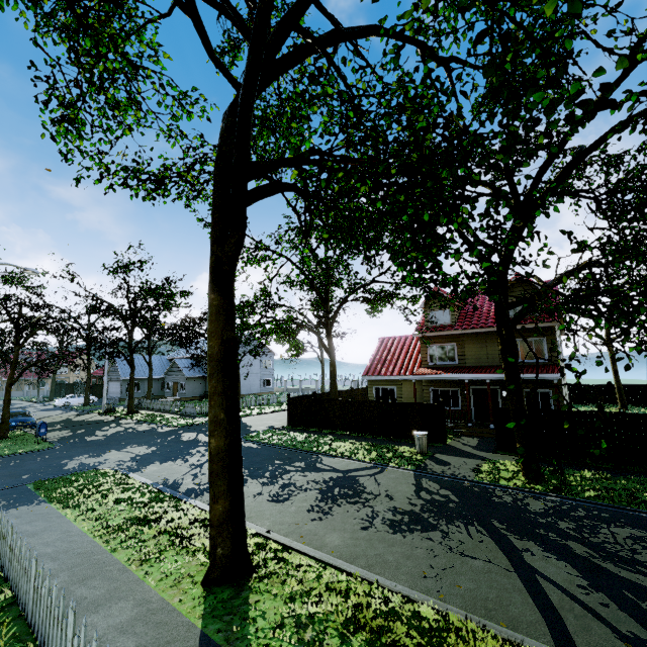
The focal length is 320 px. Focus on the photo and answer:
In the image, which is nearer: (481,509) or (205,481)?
(481,509)

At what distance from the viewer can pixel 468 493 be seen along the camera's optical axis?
1077cm

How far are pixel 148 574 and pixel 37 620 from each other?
190 cm

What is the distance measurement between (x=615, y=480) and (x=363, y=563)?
994 cm

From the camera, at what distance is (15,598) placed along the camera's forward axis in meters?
6.03

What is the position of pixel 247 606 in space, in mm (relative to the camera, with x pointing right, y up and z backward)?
(-1366, -5056, -5789)

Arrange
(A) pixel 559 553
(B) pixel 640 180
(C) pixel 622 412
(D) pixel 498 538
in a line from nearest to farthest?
(A) pixel 559 553
(D) pixel 498 538
(B) pixel 640 180
(C) pixel 622 412

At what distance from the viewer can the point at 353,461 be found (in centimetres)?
1488

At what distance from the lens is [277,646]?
16.1 ft

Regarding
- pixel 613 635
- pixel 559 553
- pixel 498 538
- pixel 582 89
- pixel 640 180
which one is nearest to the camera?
pixel 582 89

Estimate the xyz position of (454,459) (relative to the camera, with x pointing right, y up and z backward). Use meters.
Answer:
(5.81, -6.04, -14.36)

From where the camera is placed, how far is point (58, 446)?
19375 millimetres

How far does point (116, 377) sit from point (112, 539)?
46.5 metres

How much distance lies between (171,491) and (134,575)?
529 cm

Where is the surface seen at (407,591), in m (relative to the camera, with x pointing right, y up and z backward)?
(1.62, -5.15, -6.21)

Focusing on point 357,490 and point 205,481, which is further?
point 205,481

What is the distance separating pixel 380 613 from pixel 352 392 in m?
25.1

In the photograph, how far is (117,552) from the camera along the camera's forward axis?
7555 millimetres

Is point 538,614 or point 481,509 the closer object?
point 538,614

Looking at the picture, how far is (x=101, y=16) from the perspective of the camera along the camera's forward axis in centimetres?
1059

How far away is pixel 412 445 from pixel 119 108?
20.8m

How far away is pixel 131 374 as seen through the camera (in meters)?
33.5

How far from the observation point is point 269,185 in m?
9.25
